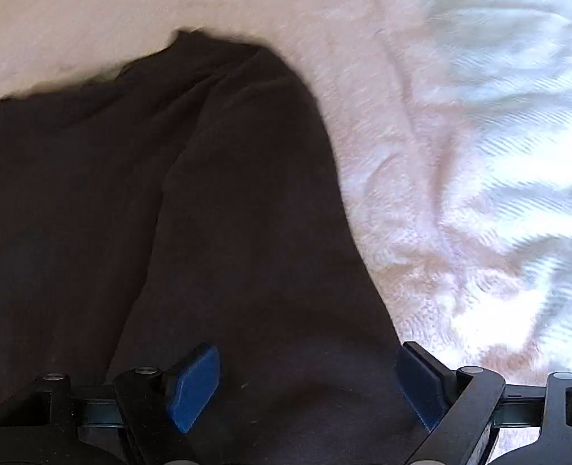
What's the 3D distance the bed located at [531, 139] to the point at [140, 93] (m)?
Somewhere around 0.321 m.

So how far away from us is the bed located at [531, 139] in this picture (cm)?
The camera is 28.5 cm from the bed located at [531, 139].

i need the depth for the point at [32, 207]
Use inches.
11.1 in from the camera.

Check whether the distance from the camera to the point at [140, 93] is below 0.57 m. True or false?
true

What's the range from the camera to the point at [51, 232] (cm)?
It's roughly 27.0 cm from the lens.

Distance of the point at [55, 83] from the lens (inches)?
I'd estimate 14.2 in.

